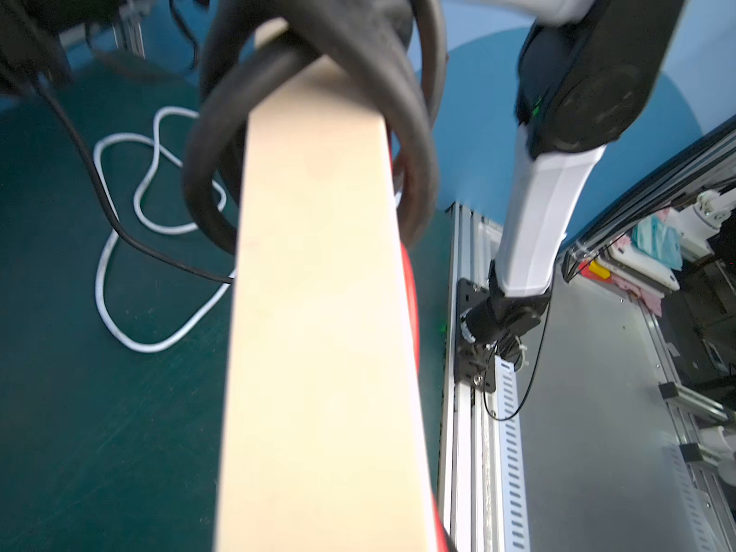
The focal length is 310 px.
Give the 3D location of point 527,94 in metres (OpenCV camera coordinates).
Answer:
(0.124, -0.132, 0.265)

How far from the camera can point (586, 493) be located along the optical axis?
0.474m

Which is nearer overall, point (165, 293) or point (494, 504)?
point (165, 293)

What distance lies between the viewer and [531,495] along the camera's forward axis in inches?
17.01

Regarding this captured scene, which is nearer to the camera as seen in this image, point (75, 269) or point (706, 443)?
point (75, 269)

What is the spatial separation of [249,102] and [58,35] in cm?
21.5

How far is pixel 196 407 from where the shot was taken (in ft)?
1.013

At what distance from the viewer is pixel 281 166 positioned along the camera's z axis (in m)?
0.061

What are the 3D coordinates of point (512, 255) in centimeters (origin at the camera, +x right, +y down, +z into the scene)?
(15.4, -1.9, 35.3)

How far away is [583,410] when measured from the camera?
1.843 ft

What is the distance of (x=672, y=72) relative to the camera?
0.533m

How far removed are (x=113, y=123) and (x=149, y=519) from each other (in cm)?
49.5

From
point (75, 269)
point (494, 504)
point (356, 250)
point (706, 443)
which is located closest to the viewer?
point (356, 250)

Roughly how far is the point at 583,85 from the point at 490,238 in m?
0.491

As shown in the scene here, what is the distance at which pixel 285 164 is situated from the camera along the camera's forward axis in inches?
2.40

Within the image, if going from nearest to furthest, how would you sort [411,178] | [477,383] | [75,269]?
[411,178], [75,269], [477,383]

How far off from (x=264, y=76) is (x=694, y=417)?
0.997 metres

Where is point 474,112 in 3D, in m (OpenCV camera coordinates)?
(0.189, -0.273, 0.598)

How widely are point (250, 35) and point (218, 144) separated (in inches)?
0.91

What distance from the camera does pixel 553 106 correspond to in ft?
0.782

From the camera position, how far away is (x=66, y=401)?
10.38 inches

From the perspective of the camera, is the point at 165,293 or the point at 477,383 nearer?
the point at 165,293

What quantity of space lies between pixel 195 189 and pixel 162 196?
0.436 metres
